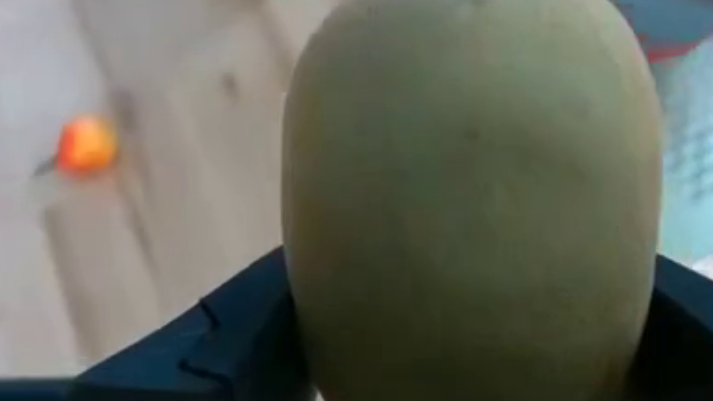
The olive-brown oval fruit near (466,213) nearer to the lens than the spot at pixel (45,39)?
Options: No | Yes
Yes
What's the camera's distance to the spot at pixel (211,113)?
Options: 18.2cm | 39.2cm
39.2cm
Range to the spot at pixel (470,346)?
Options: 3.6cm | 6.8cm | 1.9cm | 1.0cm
6.8cm
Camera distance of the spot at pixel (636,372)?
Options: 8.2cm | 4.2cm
8.2cm
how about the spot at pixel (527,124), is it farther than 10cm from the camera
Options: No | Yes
No
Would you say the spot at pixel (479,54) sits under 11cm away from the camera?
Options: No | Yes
Yes
